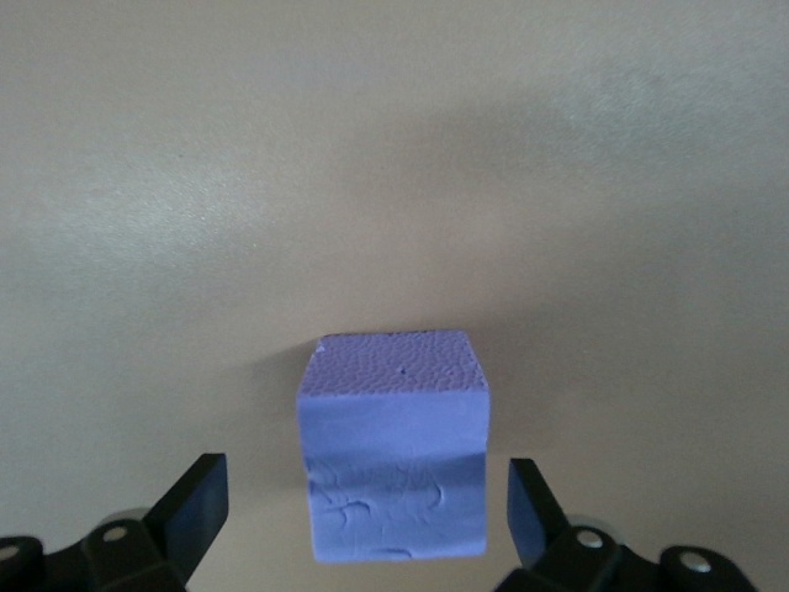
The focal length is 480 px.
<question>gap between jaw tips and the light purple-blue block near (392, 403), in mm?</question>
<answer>39mm.</answer>
